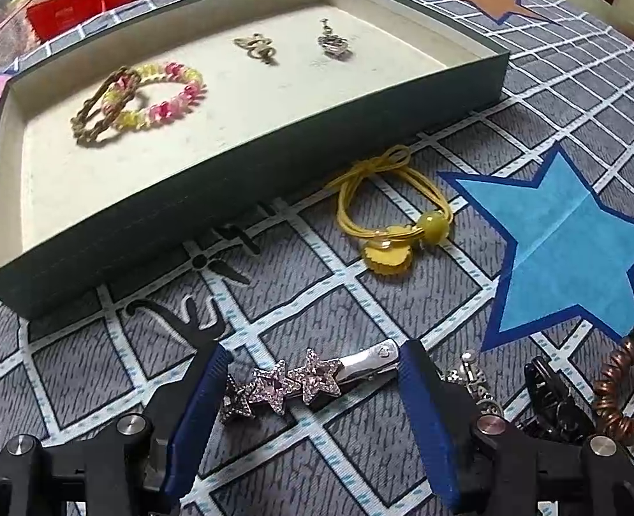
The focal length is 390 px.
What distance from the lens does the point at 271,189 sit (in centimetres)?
16.6

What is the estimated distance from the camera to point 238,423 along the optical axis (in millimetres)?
118

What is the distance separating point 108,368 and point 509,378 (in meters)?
0.145

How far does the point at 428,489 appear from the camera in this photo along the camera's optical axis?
0.342ft

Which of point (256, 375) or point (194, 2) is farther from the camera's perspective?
point (194, 2)

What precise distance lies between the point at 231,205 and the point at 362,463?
11.1 cm

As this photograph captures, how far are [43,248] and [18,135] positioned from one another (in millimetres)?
167

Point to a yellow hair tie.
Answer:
(391, 207)

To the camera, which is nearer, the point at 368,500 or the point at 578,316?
the point at 368,500

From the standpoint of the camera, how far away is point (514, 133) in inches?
7.77

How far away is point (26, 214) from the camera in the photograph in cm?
17.3

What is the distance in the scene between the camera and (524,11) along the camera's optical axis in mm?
329

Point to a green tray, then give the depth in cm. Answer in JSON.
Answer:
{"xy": [243, 187], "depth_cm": 15.6}

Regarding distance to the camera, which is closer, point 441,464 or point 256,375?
point 441,464

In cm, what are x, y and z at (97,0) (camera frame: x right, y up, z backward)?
(-39.2, 45.6, -51.1)

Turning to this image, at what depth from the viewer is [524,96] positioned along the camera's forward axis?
22.1 cm

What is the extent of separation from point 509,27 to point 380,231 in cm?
29.8

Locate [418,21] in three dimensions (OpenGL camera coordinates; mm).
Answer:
(73, 167, -237)

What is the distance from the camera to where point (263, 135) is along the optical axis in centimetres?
14.1
